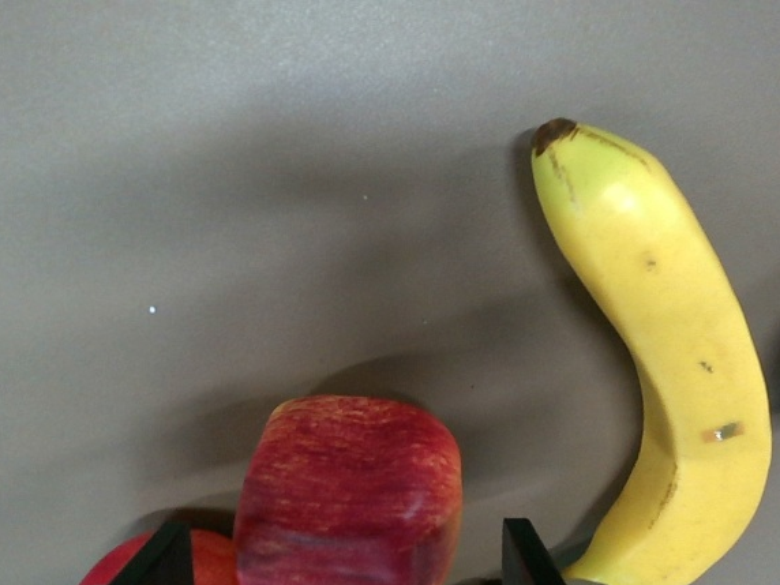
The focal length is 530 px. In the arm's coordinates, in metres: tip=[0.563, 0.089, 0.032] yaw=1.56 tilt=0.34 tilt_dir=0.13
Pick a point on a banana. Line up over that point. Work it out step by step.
Banana: pixel (626, 228)
Going straight down, the gripper lands at: (350, 532)
Gap right in the picture ≈ 0.076 m
Gap up in the picture ≈ 0.092 m
Picture right, in the arm's axes = (cos(yaw), sin(yaw)) = (cos(1.56), sin(1.56)) = (0.011, 1.000)
Picture up, in the arm's axes = (-sin(yaw), cos(yaw)) = (-1.000, 0.011)
Move = gap right × picture right + gap up × picture up = 0.076 × (0.011, 1.000) + 0.092 × (-1.000, 0.011) = (-0.091, 0.077) m
Target = tip + move = (0.563, 0.089) + (-0.091, 0.077) = (0.472, 0.166) m
Distance to move = √((-0.091)² + 0.077²) = 0.119 m
Lined up already (within 0.02 m)? 0.119 ≥ 0.02, so no
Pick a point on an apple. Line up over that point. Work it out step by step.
Apple: pixel (347, 524)
Going straight down, the gripper lands at: (350, 532)
Gap right in the picture ≈ 0.000 m
Gap up in the picture ≈ 0.020 m
Picture right, in the arm's axes = (cos(yaw), sin(yaw)) = (cos(1.56), sin(1.56)) = (0.011, 1.000)
Picture up, in the arm's axes = (-sin(yaw), cos(yaw)) = (-1.000, 0.011)
Move = gap right × picture right + gap up × picture up = 0.000 × (0.011, 1.000) + 0.020 × (-1.000, 0.011) = (-0.020, 0.000) m
Target = tip + move = (0.563, 0.089) + (-0.020, 0.000) = (0.543, 0.089) m
Distance to move = √((-0.020)² + 0.000²) = 0.02000 m
Lined up already (within 0.02 m)? 0.02000 ≥ 0.02, so no
